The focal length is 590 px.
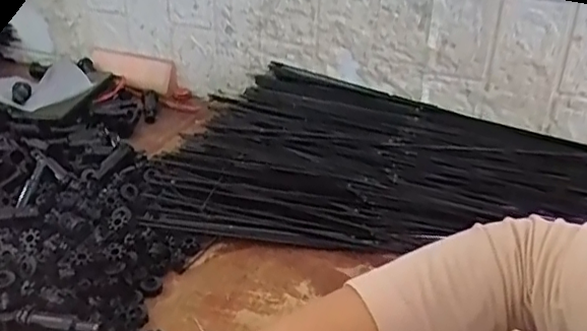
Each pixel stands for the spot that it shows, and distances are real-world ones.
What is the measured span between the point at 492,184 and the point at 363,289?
0.285 metres

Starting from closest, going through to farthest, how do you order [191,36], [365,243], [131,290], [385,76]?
[131,290], [365,243], [385,76], [191,36]

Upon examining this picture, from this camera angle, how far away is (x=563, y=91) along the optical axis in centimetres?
63.3

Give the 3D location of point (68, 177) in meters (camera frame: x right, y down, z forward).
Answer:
(-0.229, 0.012, 0.601)

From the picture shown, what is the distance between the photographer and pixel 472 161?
610 mm

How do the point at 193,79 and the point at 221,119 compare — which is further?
the point at 193,79

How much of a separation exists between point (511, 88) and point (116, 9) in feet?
1.784

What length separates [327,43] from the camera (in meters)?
0.718

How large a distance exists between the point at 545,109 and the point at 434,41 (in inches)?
5.54

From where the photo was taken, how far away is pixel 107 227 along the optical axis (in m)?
0.547

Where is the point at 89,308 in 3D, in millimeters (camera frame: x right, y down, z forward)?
(-160, 112, 466)

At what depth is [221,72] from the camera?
0.813 metres

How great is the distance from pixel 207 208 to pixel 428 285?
280mm

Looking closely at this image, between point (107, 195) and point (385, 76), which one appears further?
point (385, 76)

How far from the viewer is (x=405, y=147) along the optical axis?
0.625 metres

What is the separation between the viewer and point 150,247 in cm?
53.7

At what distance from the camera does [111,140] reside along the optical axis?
72.7 cm

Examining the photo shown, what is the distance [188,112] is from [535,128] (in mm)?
435

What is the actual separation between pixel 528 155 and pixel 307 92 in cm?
26.2

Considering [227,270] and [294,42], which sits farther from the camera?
[294,42]

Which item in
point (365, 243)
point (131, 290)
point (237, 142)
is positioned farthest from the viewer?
point (237, 142)

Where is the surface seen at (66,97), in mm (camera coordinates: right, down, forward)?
(-289, -86, 752)

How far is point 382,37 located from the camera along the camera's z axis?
682mm
